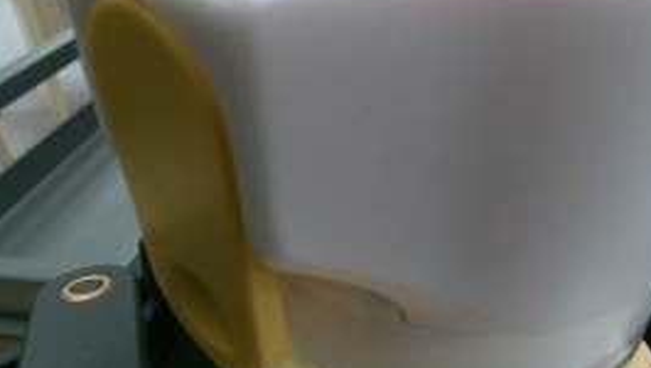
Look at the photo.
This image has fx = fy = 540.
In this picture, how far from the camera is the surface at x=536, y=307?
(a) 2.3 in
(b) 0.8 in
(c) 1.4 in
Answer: a
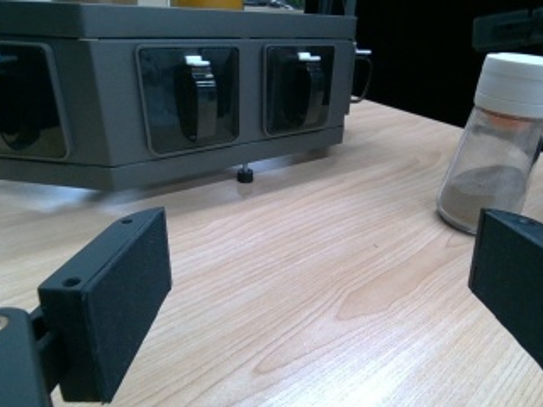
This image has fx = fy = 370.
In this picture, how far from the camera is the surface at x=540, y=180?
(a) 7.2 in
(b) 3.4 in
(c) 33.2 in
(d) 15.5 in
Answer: d
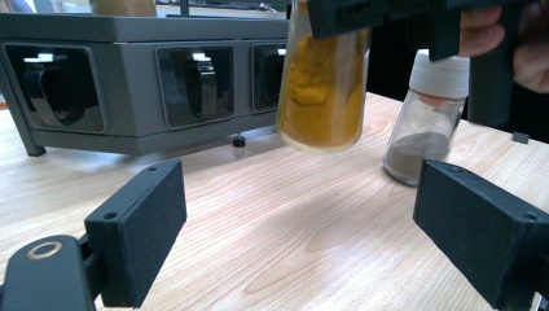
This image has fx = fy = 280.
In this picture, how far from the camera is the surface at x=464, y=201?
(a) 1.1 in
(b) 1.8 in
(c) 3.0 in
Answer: c
